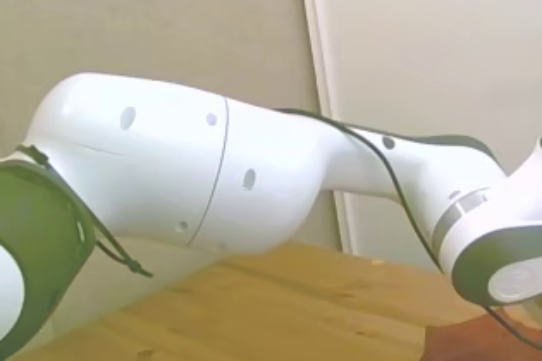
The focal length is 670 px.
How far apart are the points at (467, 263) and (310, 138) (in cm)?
16.7
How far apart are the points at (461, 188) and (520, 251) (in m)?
0.080
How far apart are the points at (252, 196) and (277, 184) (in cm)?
1.9
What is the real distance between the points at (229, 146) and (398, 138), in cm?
22.3
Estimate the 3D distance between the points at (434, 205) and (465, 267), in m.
0.071
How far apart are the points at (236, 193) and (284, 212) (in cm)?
3.7
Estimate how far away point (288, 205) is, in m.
0.443
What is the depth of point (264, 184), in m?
0.430
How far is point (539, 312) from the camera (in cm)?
71.2
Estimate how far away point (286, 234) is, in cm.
45.9
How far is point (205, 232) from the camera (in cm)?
42.9
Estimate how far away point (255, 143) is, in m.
0.432
